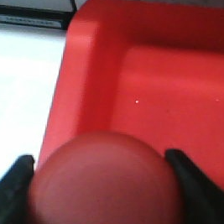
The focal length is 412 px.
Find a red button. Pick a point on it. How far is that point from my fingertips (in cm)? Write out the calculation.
Where the fingertips would meet: at (107, 185), depth ≈ 11.7 cm
Red button: at (103, 208), depth ≈ 8.9 cm
Forward = object depth - fingertip depth = 8.9 - 11.7 = -2.8 cm
Right of the fingertips ≈ -0.2 cm
Down from the fingertips ≈ -0.2 cm
Distance = √(forward² + right² + down²) = √((-2.8)² + (-0.2)² + (-0.2)²) = 2.8 cm
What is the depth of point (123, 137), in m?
0.101
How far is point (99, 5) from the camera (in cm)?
19.0
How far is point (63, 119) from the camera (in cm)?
17.4
